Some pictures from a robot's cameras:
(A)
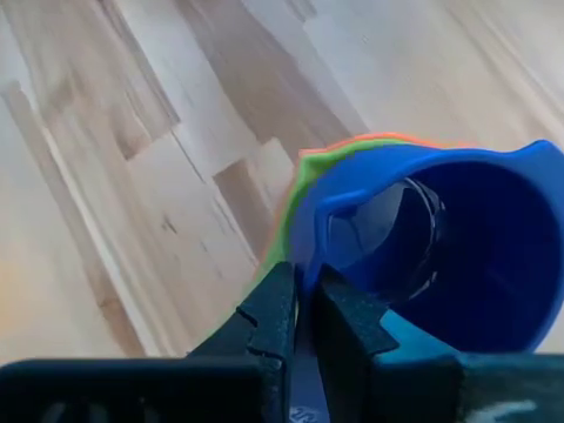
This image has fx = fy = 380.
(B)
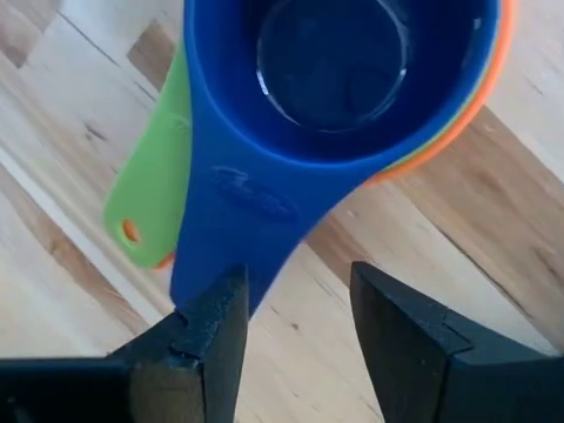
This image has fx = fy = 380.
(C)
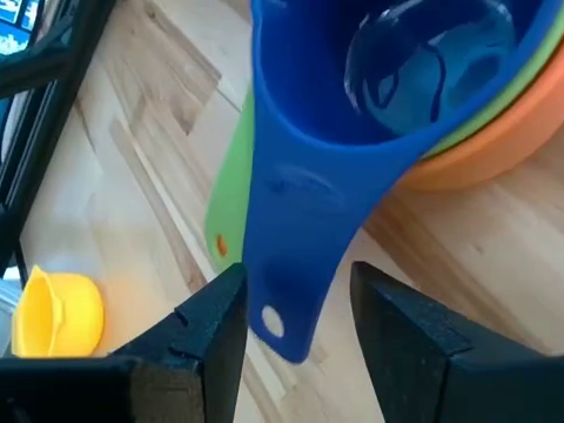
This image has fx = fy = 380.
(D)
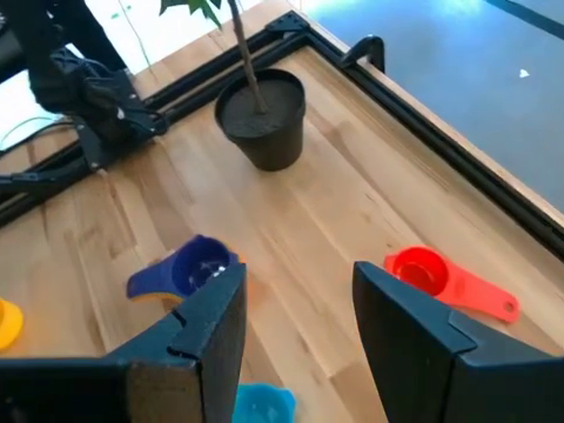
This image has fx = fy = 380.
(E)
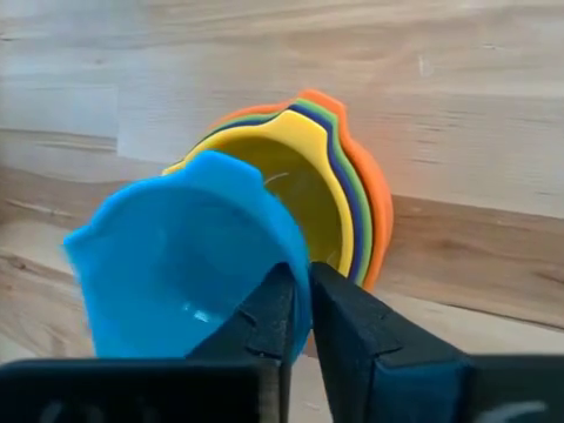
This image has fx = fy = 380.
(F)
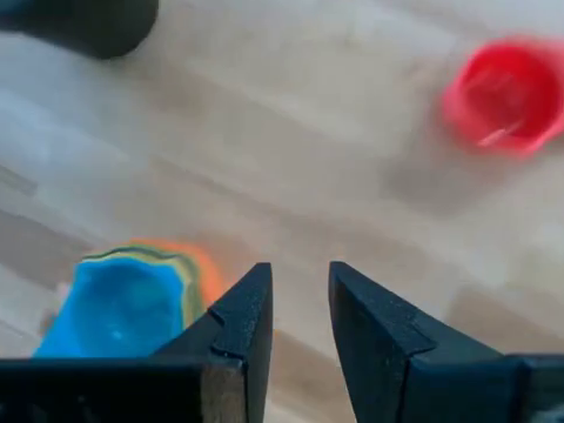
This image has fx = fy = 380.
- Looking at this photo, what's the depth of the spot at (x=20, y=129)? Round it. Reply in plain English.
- The spot at (x=20, y=129) sits about 11 in away.
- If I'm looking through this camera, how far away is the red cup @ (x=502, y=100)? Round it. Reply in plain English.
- Somewhere near 9 in.
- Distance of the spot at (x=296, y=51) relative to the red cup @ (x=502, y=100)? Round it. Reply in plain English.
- ~5 in
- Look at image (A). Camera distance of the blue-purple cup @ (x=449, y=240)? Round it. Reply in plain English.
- The depth is 5 in.
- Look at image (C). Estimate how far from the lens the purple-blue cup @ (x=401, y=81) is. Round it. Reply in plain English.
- The purple-blue cup @ (x=401, y=81) sits about 6 in away.
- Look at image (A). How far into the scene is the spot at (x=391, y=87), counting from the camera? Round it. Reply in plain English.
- About 8 in from the camera.
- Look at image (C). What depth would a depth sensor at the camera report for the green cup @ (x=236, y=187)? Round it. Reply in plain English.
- Around 5 in.
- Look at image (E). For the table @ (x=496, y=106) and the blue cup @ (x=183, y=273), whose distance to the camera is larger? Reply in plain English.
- the table
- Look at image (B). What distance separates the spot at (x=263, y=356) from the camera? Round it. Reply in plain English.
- 7 in, roughly.
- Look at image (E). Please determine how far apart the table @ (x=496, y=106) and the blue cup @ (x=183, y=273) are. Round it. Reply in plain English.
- I get 5 in.
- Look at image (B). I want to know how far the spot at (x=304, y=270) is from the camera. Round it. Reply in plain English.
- It's 7 in away.
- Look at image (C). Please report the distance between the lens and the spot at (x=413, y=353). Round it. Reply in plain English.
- The depth is 3 in.
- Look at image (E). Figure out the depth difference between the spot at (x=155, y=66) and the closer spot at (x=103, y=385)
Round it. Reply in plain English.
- The spot at (x=155, y=66) is 7 in farther back.
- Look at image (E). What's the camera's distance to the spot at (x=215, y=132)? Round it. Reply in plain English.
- The camera is 5 in from the spot at (x=215, y=132).
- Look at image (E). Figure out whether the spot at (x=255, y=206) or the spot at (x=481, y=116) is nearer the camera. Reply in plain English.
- The spot at (x=255, y=206) is the nearer one.
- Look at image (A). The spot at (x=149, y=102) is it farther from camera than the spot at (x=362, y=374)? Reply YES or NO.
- YES
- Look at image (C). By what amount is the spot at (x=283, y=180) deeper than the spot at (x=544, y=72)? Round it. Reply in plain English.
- That's about 1 in.
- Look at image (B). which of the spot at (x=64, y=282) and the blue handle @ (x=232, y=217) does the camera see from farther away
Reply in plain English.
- The spot at (x=64, y=282) sits farther back.
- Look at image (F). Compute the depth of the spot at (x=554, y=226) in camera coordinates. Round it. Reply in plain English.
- About 9 in from the camera.
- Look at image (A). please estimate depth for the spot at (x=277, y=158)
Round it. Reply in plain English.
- I'd say 8 in.
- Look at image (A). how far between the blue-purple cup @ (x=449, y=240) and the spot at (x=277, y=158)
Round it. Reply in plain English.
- It comes to 4 in.
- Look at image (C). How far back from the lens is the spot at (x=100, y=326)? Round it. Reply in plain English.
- Estimated at 11 in.
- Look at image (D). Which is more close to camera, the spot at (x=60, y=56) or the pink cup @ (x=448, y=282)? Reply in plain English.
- The pink cup @ (x=448, y=282) is closer to the camera.
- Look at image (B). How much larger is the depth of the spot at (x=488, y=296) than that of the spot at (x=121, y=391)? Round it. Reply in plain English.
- The spot at (x=488, y=296) is farther by 5 in.
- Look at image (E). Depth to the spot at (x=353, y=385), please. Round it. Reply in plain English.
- The camera is 3 in from the spot at (x=353, y=385).
